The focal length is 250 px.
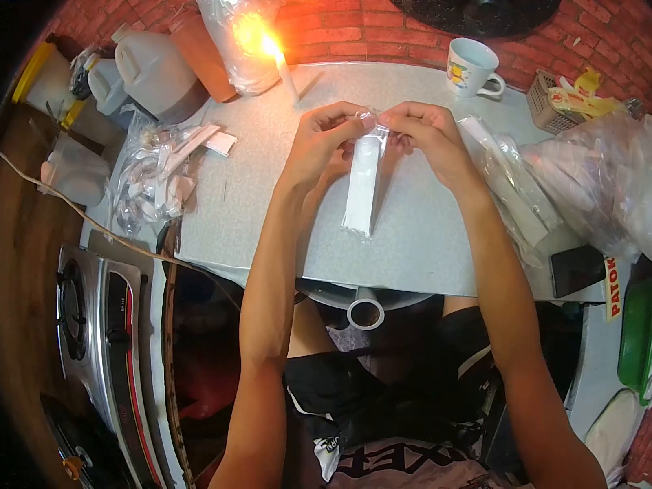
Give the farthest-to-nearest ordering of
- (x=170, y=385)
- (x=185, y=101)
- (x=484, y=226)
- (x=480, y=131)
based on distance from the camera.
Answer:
(x=185, y=101)
(x=170, y=385)
(x=480, y=131)
(x=484, y=226)

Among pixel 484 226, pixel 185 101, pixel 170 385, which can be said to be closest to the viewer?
pixel 484 226

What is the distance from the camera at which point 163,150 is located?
0.390m

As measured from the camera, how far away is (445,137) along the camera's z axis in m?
0.239

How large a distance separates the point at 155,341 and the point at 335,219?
16.16 inches

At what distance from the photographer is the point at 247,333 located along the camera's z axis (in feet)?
1.019

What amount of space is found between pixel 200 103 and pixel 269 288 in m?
0.433

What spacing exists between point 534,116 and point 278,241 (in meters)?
0.528

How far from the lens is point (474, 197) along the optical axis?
0.839 feet

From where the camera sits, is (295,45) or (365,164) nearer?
(365,164)

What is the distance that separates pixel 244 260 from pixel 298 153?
0.611 ft

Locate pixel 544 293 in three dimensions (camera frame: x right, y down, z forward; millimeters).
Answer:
(347, 78, 281)

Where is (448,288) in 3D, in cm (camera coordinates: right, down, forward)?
(17.0, 6.1, 31.5)

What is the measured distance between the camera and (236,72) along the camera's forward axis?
0.361 metres

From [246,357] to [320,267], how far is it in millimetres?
166

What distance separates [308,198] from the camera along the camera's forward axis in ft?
1.190

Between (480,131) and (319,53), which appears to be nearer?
(480,131)

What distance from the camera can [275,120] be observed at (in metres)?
0.411

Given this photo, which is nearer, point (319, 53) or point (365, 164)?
point (365, 164)

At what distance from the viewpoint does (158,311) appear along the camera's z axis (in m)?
0.377

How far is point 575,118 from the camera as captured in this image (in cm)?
22.7

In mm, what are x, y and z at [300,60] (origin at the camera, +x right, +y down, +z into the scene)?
(-66, -387, 424)

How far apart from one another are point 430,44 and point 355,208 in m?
0.361
